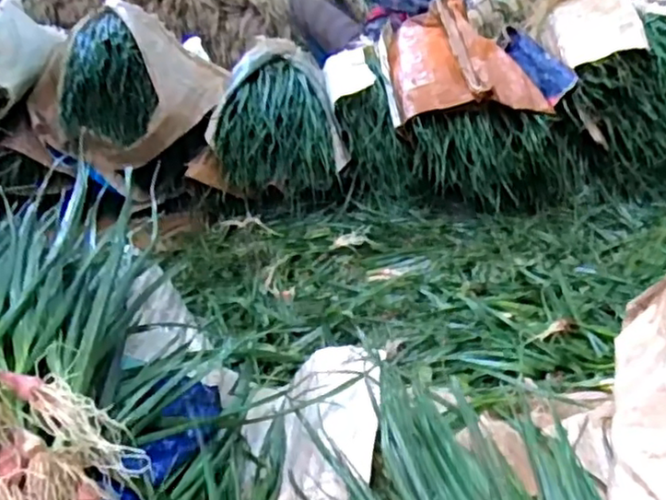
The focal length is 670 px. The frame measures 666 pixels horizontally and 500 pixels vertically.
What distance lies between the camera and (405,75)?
5.926 feet

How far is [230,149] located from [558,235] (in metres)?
0.830

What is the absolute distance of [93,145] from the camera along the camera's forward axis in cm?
174.6

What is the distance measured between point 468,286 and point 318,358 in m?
0.482

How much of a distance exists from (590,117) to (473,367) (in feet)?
2.968

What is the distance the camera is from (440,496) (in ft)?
2.090

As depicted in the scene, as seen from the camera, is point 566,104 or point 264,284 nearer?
point 264,284

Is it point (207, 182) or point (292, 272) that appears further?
point (207, 182)

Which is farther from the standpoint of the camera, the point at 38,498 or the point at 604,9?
the point at 604,9

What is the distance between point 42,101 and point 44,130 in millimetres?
77

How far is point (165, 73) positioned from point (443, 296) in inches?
40.72

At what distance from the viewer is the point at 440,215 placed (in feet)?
5.566

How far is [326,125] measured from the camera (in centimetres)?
173.8

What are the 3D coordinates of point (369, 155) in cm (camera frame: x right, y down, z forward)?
(9.3, -23.9, 168.6)

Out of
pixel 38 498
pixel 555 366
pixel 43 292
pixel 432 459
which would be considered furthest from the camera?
pixel 555 366

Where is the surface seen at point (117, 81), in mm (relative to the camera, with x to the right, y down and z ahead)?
(-556, -435, 1748)

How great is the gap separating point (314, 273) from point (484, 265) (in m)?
0.342

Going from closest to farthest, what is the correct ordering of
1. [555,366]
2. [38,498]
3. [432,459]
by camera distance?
[38,498], [432,459], [555,366]

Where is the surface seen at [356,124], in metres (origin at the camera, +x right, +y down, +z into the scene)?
(0.061, -0.316, 1.689)

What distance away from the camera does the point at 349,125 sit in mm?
1694

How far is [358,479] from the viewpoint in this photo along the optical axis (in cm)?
62.0

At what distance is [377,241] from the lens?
4.659 feet

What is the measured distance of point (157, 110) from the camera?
1.747m
